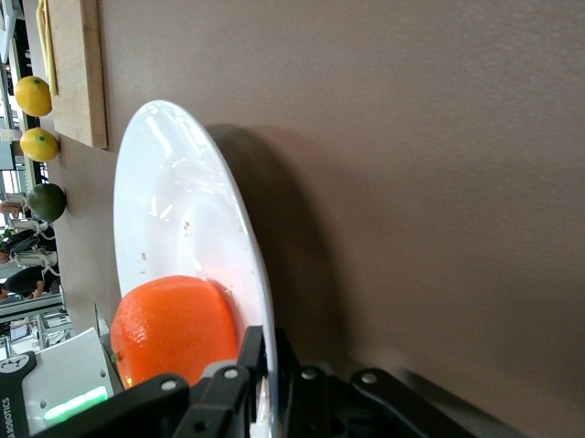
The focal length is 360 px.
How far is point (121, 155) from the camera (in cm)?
23.8
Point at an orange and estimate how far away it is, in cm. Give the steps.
Location: (174, 324)
Edge pixels: (112, 348), (230, 317)
Span in the image = sqrt((230 - 112)^2 + (348 - 317)^2) = 122 px
True span ≈ 6.5 cm
Distance = focal length * true span / span in the image = 360 * 6.5 / 122 = 19.2 cm
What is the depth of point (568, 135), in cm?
8.1
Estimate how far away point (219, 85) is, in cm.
19.7
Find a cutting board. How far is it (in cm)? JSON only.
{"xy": [74, 18], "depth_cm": 39.4}
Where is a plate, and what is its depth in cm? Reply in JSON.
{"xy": [181, 223], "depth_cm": 24.7}
